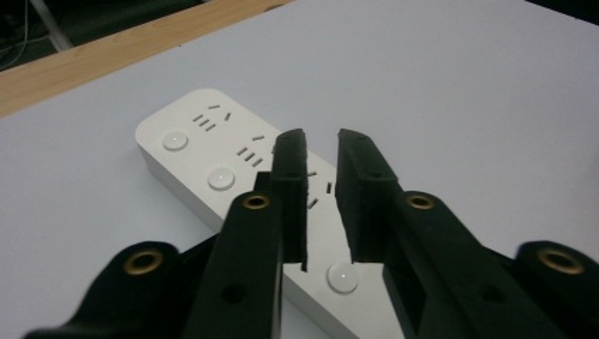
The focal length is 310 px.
**Using depth, how far is the surface at (x=72, y=85) from the surface at (x=50, y=26)?
A. 83.8 cm
B. 159.8 cm**
B

**Report the depth value at the surface at (x=359, y=202).
A. 1.8 cm
B. 3.9 cm
C. 8.3 cm**
C

**Where along the depth axis is the surface at (x=427, y=212), counting from the camera?
A. 7.3 cm
B. 18.6 cm
C. 11.7 cm**
A

**Looking at this photo, would you say the surface at (x=72, y=85) is nearer to the camera than the surface at (x=468, y=17)?
A. Yes
B. No**
A

**Distance from the surface at (x=493, y=236) to the surface at (x=468, y=17)?
A. 19.1 cm
B. 29.8 cm**
B

